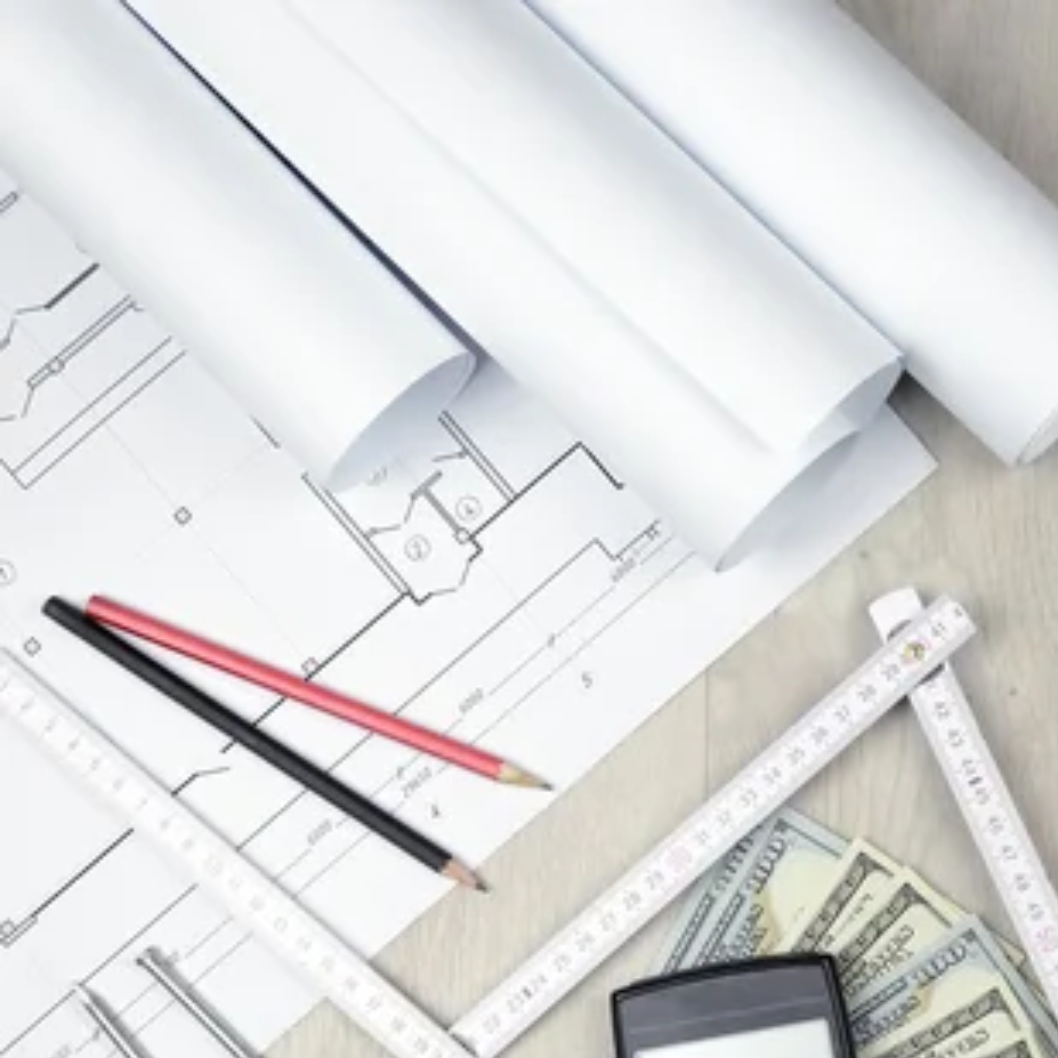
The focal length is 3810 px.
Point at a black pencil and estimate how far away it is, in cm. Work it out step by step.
Position in the image: (261, 744)
Opposite edges: (46, 604), (484, 888)
Size in the image = √((484 − 46)² + (888 − 604)²) = 522 px
True size ≈ 16.1 cm
Distance = focal length × true size / size in the image = 3810 × 16.1 / 522 = 117.5 cm
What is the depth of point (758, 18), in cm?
110.9
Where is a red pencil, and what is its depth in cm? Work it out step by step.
Position in the image: (306, 693)
Opposite edges: (87, 604), (546, 785)
Size in the image = √((546 − 87)² + (785 − 604)²) = 493 px
True size ≈ 15.3 cm
Distance = focal length × true size / size in the image = 3810 × 15.3 / 493 = 118.2 cm
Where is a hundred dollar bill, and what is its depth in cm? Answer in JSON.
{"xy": [683, 950], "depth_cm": 118.4}
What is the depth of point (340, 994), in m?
1.18
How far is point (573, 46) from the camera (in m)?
1.13
